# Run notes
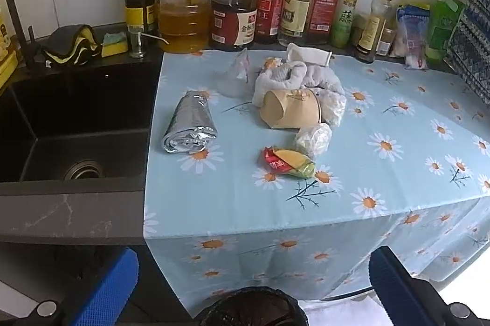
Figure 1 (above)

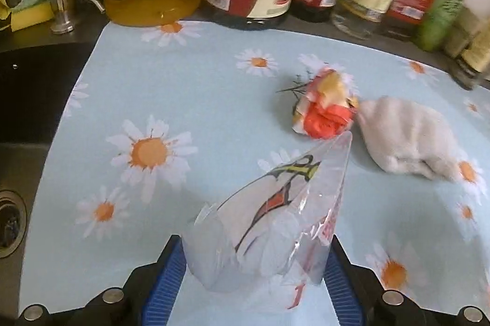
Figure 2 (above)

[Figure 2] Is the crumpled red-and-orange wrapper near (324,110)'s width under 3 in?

Yes

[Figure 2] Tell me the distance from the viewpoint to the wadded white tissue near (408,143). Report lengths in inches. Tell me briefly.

That's 7.6 in.

